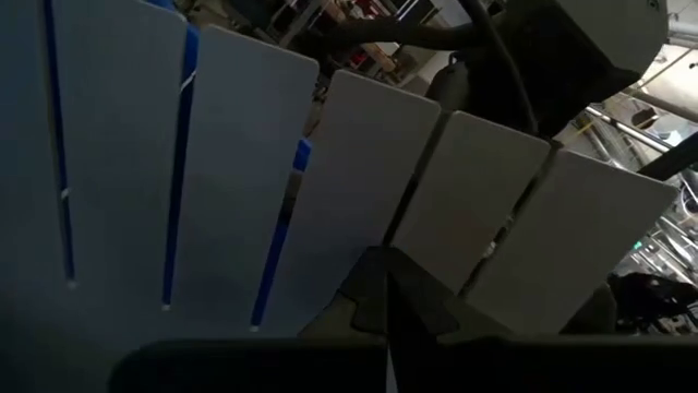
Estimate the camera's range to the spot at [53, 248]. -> 13.1 centimetres
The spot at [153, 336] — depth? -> 14.4 centimetres
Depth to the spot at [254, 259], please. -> 12.5 centimetres
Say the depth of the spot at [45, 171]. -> 11.9 centimetres
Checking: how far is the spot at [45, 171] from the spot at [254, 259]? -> 7.7 centimetres
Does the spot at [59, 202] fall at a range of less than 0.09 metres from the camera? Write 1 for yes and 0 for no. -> 0
